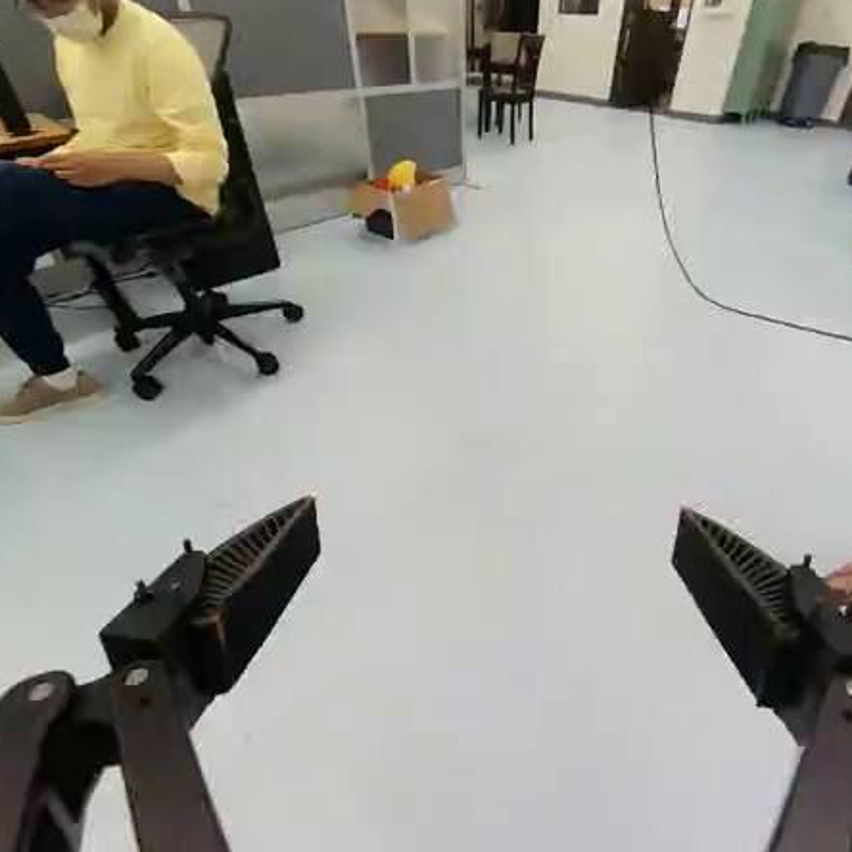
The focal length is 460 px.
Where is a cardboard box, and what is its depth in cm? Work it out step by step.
Position in the image: (421, 212)
Opposite edges: (355, 215), (450, 202)
Size in the image = √((450 - 355)² + (215 - 202)²) = 96 px
Actual size ≈ 53.9 cm
Distance from the camera = focal length × actual size / size in the image = 460 × 53.9 / 96 = 258.3 cm
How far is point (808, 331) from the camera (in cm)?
196.5
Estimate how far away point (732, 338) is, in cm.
191.2
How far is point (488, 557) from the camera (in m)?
1.130
